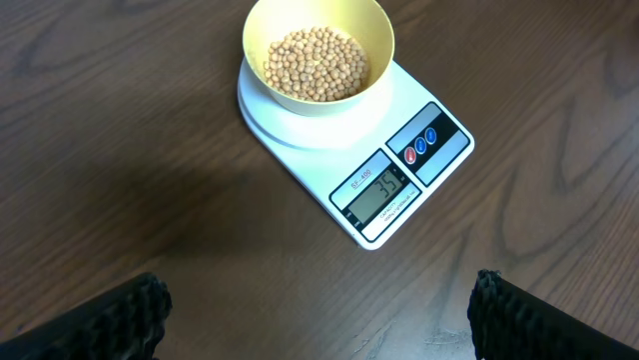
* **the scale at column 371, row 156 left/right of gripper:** right
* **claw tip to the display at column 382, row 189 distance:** 20.0cm
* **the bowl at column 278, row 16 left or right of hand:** left
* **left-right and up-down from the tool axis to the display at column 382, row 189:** right by 5.4cm, down by 6.1cm
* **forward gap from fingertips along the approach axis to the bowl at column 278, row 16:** 23.7cm
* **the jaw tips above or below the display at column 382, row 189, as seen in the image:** below
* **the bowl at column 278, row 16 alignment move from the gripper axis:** left by 3.7cm, up by 7.6cm
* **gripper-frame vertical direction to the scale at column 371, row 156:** down
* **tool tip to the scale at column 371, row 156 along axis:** 20.0cm
